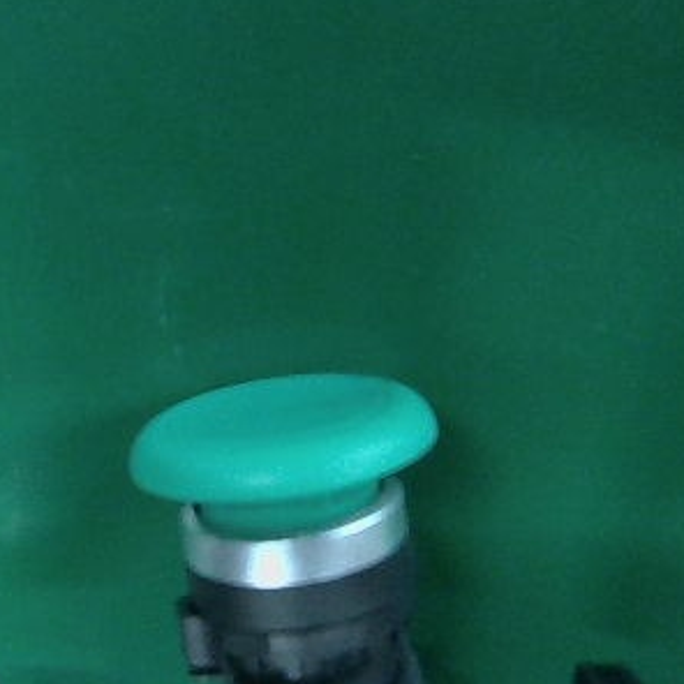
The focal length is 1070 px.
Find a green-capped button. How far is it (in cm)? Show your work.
Pixel: (285, 456)
Edges: (134, 481), (435, 431)
Size in the image = sqrt((435 - 134)^2 + (481 - 431)^2) = 305 px
Actual size: about 4.1 cm
Depth = focal length * actual size / size in the image = 1070 * 4.1 / 305 = 14.4 cm
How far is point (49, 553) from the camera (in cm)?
15.4
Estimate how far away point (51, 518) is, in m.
0.153
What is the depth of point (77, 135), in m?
0.143
